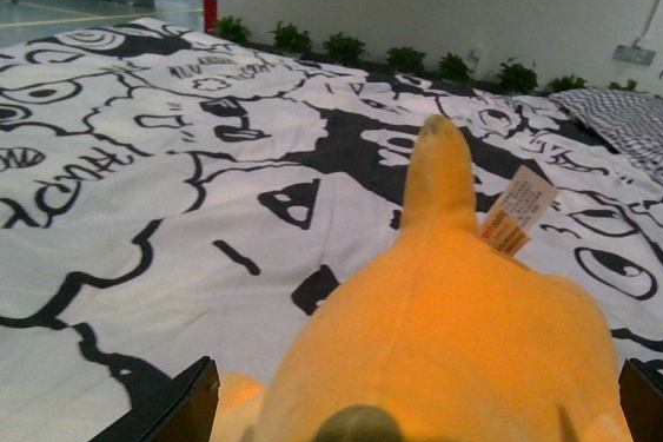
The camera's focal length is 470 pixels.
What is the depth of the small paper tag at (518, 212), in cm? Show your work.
True size ≈ 2.0 cm
Opposite edges: (498, 199), (535, 224)
Size in the image = √((535 - 498)² + (224 - 199)²) = 45 px
Depth = focal length × true size / size in the image = 470 × 2.0 / 45 = 20.9 cm
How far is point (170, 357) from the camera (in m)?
0.267
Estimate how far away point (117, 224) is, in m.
0.380
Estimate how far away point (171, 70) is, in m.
0.828
